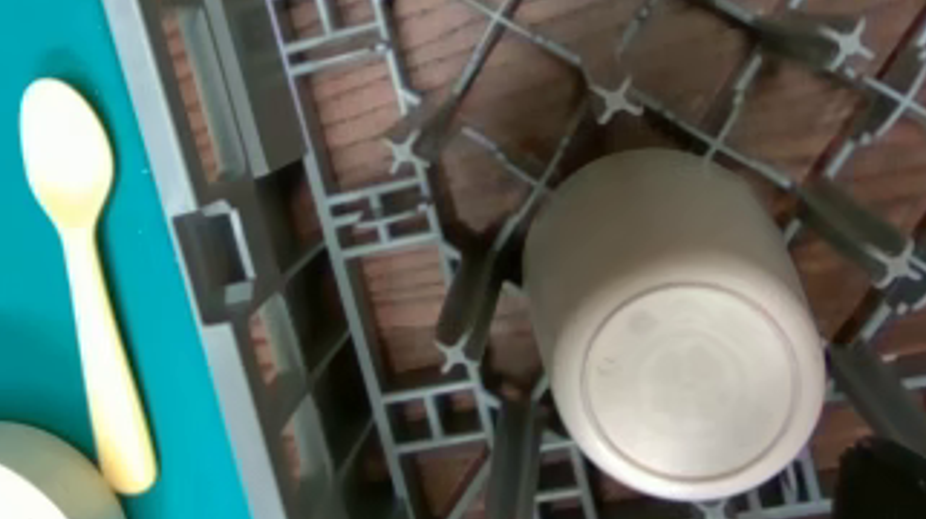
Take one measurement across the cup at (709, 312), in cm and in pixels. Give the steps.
Physical size ≈ 5.5 cm
Edges: (549, 366), (798, 283)
Size in the image = √((798 - 549)² + (366 - 283)²) = 262 px
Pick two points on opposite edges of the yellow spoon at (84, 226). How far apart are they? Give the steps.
Physical size ≈ 15.7 cm
Edges: (48, 80), (149, 486)
Size in the image = √((149 - 48)² + (486 - 80)²) = 418 px
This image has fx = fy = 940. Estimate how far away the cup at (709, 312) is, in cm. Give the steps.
Depth = focal length · physical size / size in the image = 940 · 5.5 / 262 = 19.7 cm
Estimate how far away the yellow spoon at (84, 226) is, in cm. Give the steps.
Depth = focal length · physical size / size in the image = 940 · 15.7 / 418 = 35.3 cm
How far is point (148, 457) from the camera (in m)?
0.353
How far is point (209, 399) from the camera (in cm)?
35.0
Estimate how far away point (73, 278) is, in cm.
34.3
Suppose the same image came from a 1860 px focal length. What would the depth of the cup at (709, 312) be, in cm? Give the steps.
Depth = focal length · physical size / size in the image = 1860 · 5.5 / 262 = 39.0 cm
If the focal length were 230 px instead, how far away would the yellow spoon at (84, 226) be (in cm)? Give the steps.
Depth = focal length · physical size / size in the image = 230 · 15.7 / 418 = 8.6 cm
